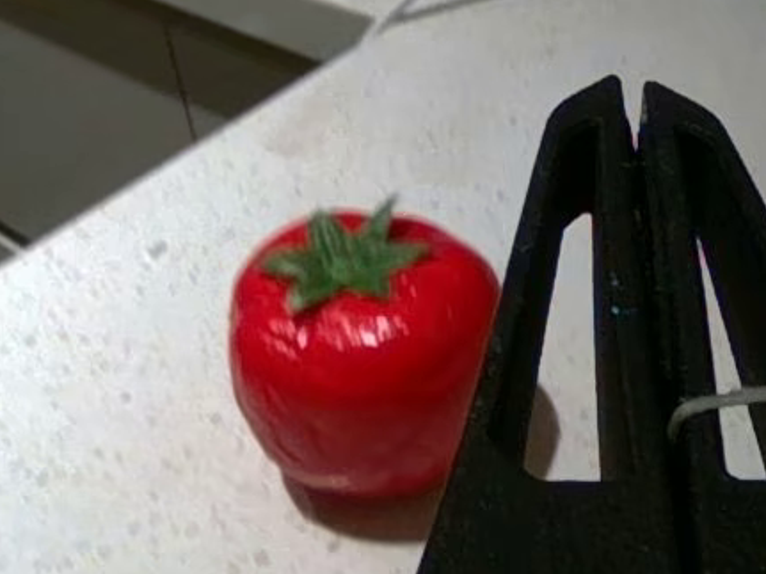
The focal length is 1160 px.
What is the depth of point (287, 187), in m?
0.444
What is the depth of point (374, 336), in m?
0.289
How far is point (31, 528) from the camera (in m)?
0.319
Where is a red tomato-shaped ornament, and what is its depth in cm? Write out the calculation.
Location: (361, 295)
Edge pixels: (312, 489), (390, 207)
Size in the image = √((390 - 312)² + (489 - 207)²) = 293 px
Real size ≈ 7.7 cm
Depth = focal length · real size / size in the image = 1160 · 7.7 / 293 = 30.5 cm
